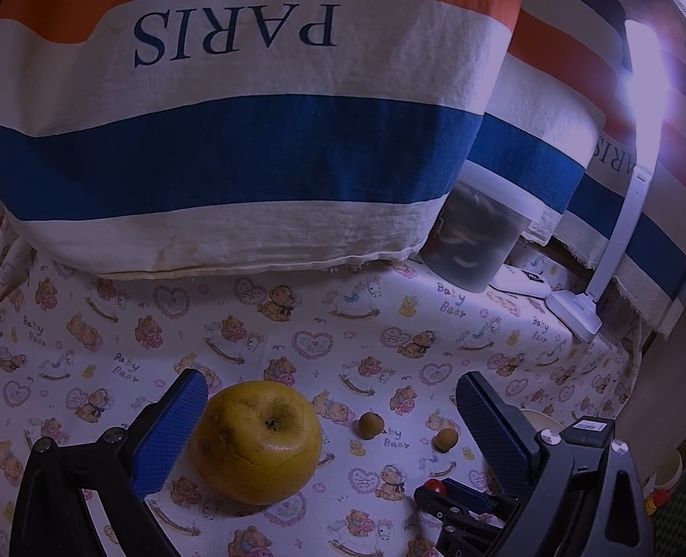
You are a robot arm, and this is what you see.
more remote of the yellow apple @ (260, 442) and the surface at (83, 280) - The surface at (83, 280)
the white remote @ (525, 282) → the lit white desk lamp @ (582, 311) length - 117 millimeters
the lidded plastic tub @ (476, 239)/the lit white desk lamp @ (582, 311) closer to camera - The lidded plastic tub
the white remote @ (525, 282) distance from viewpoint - 315 millimeters
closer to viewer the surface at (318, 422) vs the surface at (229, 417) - The surface at (229, 417)
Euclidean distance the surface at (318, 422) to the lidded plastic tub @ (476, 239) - 197 millimeters
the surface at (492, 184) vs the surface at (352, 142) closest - The surface at (352, 142)
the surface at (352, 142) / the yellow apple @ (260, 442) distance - 181 millimeters
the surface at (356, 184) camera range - 171 millimeters
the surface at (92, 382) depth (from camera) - 185 millimeters
